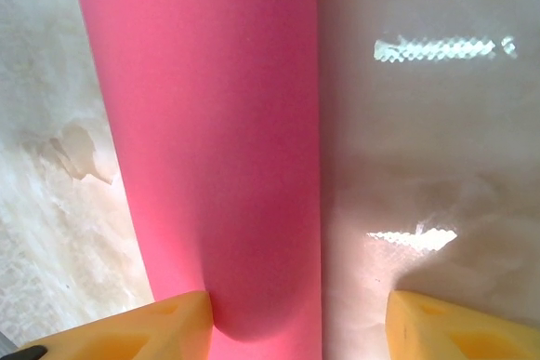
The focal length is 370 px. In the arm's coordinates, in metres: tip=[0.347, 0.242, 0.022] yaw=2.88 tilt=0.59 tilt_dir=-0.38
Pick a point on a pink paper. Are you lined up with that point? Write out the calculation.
Pink paper: pixel (201, 31)
Where the gripper would land: (300, 308)
Error right in the image ≈ -0.015 m
Error up in the image ≈ 0.066 m
Image right, in the arm's axes = (cos(yaw), sin(yaw)) = (cos(2.88), sin(2.88)) = (-0.966, 0.259)
Image up, in the arm's axes = (-sin(yaw), cos(yaw)) = (-0.259, -0.966)
Move = error right × image right + error up × image up = -0.015 × (-0.966, 0.259) + 0.066 × (-0.259, -0.966) = (-0.003, -0.068) m
Target = tip + move = (0.347, 0.242) + (-0.003, -0.068) = (0.344, 0.174) m
Length of the move = √((-0.003)² + (-0.068)²) = 0.068 m
Lined up (within 0.02 m)? 0.068 ≥ 0.02, so no
